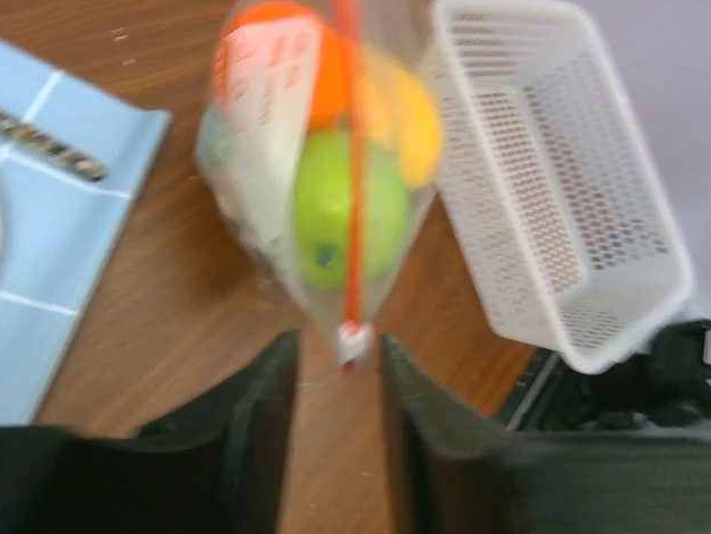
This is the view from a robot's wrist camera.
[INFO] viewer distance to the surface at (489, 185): 36cm
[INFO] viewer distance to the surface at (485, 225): 39cm
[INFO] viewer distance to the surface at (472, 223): 41cm
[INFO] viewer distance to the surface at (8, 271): 26cm
